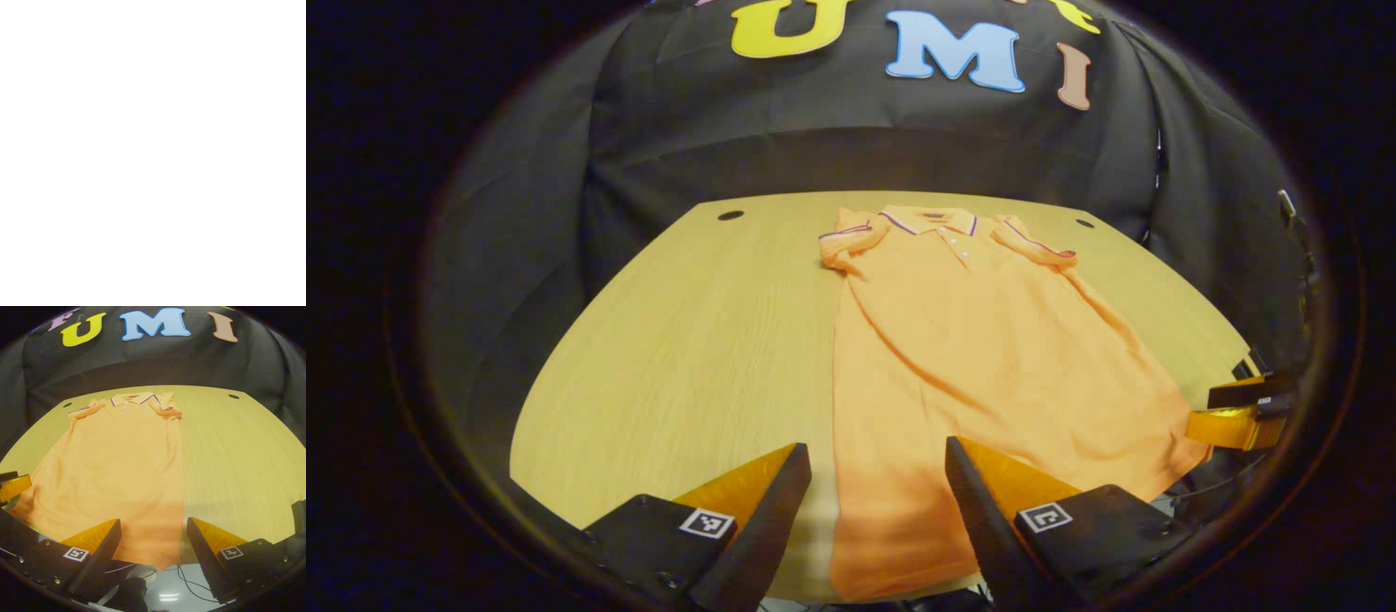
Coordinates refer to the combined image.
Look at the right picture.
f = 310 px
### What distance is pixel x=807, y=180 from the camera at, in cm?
70.9cm

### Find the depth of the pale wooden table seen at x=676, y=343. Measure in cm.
27.2cm

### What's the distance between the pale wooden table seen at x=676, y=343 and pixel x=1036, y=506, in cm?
32.0cm

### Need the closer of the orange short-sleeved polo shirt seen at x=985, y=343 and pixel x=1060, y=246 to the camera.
The orange short-sleeved polo shirt seen at x=985, y=343

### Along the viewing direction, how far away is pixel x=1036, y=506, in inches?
2.5in

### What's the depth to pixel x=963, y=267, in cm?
37.9cm

